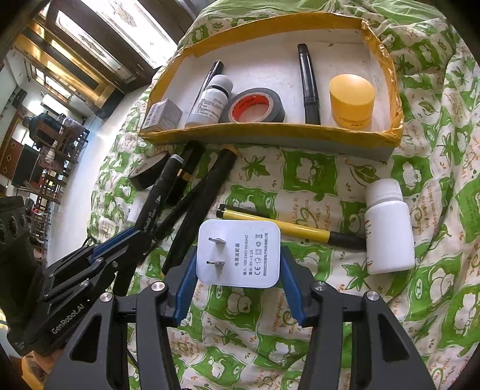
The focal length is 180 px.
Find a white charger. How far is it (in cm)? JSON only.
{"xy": [237, 253], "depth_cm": 10.2}
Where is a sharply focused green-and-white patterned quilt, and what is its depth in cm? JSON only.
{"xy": [237, 337], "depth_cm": 12.0}
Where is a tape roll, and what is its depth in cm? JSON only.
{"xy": [255, 104], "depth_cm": 17.3}
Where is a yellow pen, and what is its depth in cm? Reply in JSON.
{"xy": [345, 240], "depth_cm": 11.6}
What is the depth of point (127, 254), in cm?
12.2
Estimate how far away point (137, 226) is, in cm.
14.0
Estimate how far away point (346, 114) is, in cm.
11.7
